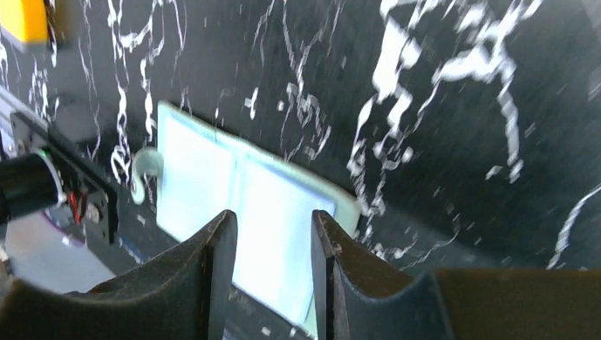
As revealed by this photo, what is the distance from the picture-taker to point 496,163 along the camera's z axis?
0.150 meters

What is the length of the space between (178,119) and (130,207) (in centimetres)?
13.7

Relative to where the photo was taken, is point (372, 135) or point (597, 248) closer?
point (597, 248)

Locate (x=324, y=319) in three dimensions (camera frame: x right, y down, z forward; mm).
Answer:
(6, 42, 105)

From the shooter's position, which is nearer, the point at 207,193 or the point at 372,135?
the point at 372,135

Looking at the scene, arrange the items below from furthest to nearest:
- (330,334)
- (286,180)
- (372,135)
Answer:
(286,180)
(372,135)
(330,334)

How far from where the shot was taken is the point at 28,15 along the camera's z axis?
0.305 meters

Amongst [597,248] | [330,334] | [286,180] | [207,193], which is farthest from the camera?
[207,193]

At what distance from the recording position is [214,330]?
108 mm

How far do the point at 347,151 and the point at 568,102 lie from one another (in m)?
0.090

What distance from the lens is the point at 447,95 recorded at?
153 mm

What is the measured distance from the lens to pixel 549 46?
0.130 meters

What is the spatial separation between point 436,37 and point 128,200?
296 mm

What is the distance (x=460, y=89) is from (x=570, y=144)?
0.139ft

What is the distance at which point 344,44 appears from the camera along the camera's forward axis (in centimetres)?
17.1

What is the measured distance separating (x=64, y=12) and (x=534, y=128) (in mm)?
338

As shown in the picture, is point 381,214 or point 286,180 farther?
point 286,180

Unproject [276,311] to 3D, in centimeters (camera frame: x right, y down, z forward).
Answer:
(-1.7, 10.0, 26.4)

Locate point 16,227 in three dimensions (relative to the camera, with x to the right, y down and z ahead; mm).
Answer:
(-450, 92, 579)

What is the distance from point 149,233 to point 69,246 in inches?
7.92

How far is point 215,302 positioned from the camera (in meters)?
0.109

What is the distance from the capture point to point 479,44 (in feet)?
0.464

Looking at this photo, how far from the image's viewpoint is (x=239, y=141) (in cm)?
22.7
